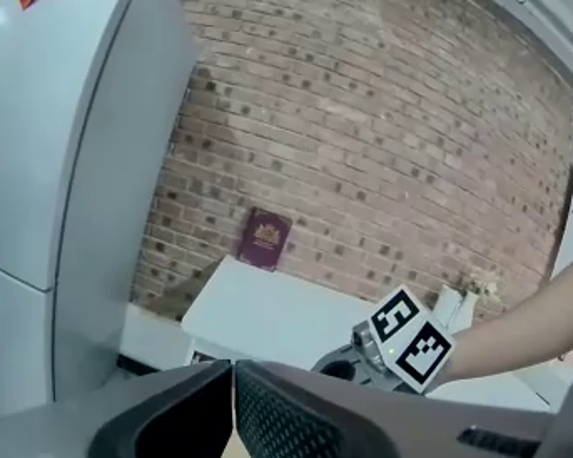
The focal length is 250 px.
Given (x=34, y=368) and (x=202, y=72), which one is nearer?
(x=34, y=368)

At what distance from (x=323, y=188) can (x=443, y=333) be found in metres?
0.816

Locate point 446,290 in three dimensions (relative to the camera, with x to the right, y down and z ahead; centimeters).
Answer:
(71.3, 25.7, 105.4)

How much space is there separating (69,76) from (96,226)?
0.372 m

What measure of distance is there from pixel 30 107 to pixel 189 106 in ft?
2.131

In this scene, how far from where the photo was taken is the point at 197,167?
93.9cm

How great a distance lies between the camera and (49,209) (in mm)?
349

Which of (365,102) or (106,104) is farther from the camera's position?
(365,102)

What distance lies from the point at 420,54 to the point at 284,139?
2.448ft

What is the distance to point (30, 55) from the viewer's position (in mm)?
291

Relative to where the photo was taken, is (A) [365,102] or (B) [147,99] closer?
(B) [147,99]

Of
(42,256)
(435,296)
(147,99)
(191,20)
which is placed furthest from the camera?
(435,296)

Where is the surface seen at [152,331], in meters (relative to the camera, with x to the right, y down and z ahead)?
(-0.592, 0.475, 0.987)

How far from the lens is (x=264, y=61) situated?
35.94 inches

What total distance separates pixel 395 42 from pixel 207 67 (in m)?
0.806

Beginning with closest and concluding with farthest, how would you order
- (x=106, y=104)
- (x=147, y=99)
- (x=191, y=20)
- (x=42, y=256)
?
(x=42, y=256), (x=106, y=104), (x=147, y=99), (x=191, y=20)

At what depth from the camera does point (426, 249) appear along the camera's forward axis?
43.11 inches

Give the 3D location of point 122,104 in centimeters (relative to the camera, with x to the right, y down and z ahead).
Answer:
(-37.6, -30.8, 48.7)

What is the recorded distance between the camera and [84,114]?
1.198 ft

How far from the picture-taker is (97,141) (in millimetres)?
441

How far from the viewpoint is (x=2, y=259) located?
1.107 feet

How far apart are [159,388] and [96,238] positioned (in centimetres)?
66.7

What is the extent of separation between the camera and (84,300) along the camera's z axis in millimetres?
555
